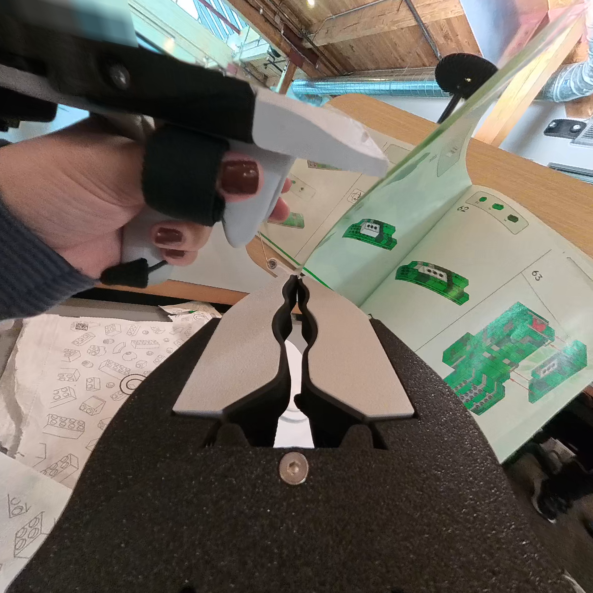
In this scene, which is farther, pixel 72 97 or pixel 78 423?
pixel 78 423

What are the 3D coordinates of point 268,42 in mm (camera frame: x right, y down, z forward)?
(-535, -4865, 4759)

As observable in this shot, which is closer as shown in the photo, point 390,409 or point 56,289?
point 390,409

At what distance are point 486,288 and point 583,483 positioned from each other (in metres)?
2.117

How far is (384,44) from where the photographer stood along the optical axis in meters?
4.140

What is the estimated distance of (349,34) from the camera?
12.708ft

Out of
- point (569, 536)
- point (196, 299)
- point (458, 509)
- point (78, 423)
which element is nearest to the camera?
point (458, 509)

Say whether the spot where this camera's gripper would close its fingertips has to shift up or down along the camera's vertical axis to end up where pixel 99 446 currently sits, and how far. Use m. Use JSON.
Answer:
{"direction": "down", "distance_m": 0.044}

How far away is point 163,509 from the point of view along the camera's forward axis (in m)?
0.044

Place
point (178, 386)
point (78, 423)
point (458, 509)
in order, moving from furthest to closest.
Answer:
point (78, 423), point (178, 386), point (458, 509)

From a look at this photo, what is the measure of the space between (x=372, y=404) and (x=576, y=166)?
13.946ft

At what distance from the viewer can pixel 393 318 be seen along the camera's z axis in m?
0.227

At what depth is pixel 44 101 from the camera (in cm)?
10.0

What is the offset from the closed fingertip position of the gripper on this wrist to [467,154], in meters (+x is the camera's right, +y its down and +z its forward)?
(0.175, -0.136, 0.113)

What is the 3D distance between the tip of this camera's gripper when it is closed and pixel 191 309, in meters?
0.314

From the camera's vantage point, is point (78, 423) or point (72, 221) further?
point (78, 423)

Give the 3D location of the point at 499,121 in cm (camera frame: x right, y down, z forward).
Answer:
(174.8, -150.6, 214.1)

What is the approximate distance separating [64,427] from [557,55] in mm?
3463

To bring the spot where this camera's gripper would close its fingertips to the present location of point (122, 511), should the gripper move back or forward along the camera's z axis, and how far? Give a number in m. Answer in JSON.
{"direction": "back", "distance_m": 0.100}

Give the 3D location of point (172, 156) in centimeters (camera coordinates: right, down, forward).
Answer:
(-4.2, -4.7, 8.4)

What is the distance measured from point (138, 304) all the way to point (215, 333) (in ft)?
1.153

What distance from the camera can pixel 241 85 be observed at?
0.074 m

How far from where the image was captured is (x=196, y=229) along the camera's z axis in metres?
0.125

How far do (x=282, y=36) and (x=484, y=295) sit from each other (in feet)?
22.465

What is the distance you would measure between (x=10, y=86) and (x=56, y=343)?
0.892ft

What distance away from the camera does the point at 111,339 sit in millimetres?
297

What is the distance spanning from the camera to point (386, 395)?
0.222 feet
